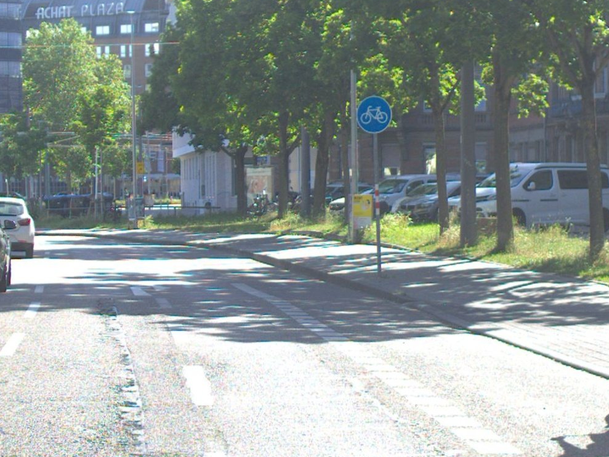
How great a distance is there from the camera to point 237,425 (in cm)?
1366

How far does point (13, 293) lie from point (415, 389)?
42.1 feet

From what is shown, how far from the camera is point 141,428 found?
44.5 feet

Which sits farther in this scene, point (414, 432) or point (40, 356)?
point (40, 356)

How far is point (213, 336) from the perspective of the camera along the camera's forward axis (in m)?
21.3

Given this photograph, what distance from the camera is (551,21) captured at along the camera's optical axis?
3745 cm

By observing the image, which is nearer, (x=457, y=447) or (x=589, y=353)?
(x=457, y=447)

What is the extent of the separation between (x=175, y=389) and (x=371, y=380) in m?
1.90

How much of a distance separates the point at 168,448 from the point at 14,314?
39.7 ft

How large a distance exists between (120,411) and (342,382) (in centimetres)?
282

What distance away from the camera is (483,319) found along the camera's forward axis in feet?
80.4

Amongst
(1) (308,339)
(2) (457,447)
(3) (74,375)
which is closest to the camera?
(2) (457,447)

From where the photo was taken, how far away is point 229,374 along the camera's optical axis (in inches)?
675

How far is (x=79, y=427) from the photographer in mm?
13413

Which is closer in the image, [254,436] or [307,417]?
[254,436]

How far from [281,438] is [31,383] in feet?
12.3

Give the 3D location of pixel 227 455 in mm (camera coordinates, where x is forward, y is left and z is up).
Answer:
(12068, 439, -1291)

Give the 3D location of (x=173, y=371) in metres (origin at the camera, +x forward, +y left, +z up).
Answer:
(17.32, 1.07, -1.17)

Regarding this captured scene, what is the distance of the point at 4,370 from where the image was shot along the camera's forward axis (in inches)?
681

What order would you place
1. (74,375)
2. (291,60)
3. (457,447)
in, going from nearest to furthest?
(457,447)
(74,375)
(291,60)

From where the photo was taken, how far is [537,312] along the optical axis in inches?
993

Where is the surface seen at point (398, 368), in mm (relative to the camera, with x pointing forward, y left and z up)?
(18001, -796, -1182)

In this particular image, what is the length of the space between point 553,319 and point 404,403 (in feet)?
30.2
